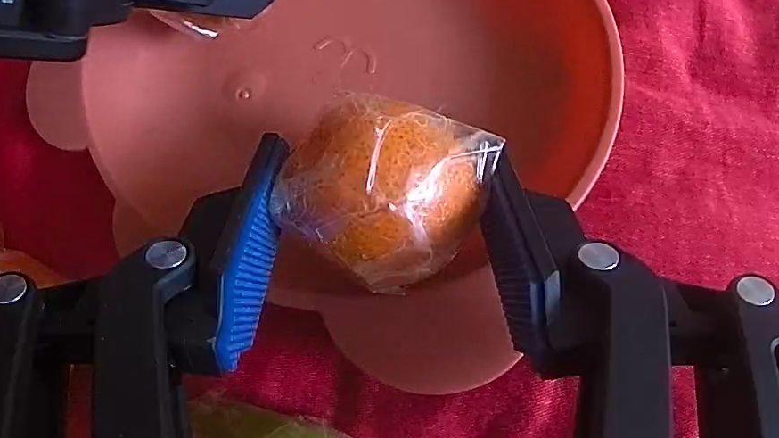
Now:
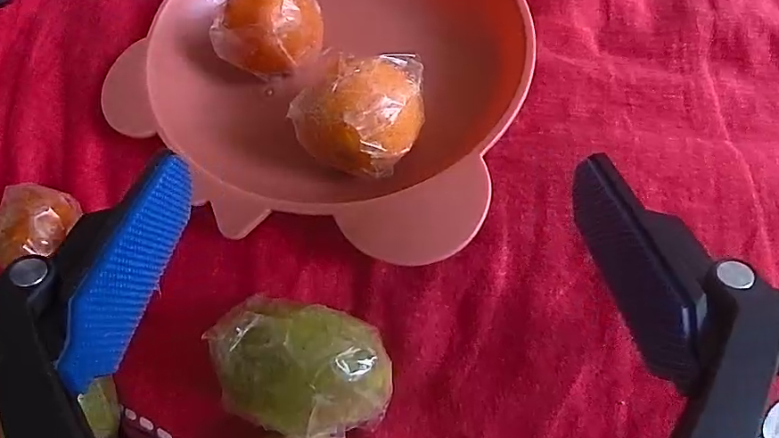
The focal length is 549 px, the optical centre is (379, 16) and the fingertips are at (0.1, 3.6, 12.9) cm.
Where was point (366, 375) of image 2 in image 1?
out of view
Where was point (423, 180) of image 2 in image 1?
[454, 281]
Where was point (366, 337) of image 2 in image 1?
out of view
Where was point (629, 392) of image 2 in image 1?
out of view
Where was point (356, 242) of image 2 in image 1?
[349, 353]
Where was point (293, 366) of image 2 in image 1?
out of view
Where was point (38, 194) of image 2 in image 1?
out of view
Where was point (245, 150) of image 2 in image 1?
[203, 182]
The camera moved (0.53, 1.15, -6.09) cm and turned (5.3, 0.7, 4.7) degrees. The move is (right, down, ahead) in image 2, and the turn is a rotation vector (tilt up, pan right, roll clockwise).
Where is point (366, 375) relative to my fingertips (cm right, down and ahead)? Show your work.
Same point in image 1: out of view, so can't triangulate
Depth by eye ≈ 12.1 cm
Right of the camera ≈ -0.3 cm
Down from the camera ≈ 9.3 cm
From the fingertips = (right, down, depth) - fingertips = (-0.3, 9.3, 12.1) - (0.1, 3.6, 12.9) = (-0.4, 5.7, -0.8) cm
Between the fingers? no
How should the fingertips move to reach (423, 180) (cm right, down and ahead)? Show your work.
Same point in image 1: (454, 281)
Lens distortion: noticeable, but triangulation still works here
Without the rotation = (454, 281) rotated by (-5.3, -0.7, -4.7) degrees = (475, 339)
Disparity in y = 339 - 180 = 159 px
Pixels from centre = 339 - 16 = 323 px
Depth = (focal length × move down - pixels from centre × move ahead) / disparity = (549 × 1.15 - 323 × (-6.09)) / 159 = (631.35 - (-1967.07)) / 159 = 2598.42 / 159 = 16.3 cm
Right of the camera ≈ 1.4 cm
Down from the camera ≈ 5.1 cm
From the fingertips = (right, down, depth) - fingertips = (1.4, 5.1, 16.3) - (0.1, 3.6, 12.9) = (1.3, 1.5, 3.4) cm
Between the fingers? no
